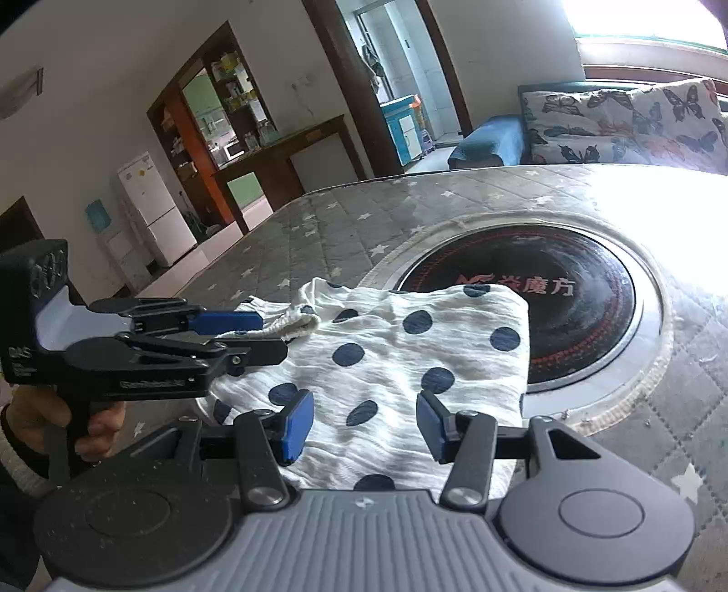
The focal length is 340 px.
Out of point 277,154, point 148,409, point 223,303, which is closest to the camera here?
point 148,409

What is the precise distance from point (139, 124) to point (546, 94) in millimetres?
4573

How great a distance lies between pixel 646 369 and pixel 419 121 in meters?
3.852

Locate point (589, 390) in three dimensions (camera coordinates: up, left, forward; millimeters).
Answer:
(-46, -143, 177)

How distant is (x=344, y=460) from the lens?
17.6 cm

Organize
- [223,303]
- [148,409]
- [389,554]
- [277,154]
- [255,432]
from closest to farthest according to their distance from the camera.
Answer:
[389,554], [255,432], [148,409], [223,303], [277,154]

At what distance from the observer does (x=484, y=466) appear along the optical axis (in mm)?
66

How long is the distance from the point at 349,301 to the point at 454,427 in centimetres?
19.8

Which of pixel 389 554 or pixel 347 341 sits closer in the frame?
pixel 389 554

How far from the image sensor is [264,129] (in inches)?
88.54

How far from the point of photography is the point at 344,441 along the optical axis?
186mm

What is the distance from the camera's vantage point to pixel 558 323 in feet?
0.757

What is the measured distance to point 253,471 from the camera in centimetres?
6.3

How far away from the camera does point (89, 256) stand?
10.307ft

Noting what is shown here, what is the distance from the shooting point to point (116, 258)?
3.348 meters

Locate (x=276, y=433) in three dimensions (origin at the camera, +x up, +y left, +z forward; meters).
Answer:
(-0.033, 0.025, 0.090)

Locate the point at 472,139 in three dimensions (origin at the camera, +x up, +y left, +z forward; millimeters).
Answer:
(737, -447, 1217)

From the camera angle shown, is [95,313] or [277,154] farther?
[277,154]

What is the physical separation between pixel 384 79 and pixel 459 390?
421.0 centimetres

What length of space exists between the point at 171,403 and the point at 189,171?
4535 millimetres

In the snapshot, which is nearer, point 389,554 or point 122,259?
point 389,554

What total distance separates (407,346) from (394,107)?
3266mm

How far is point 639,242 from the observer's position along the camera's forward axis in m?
0.256
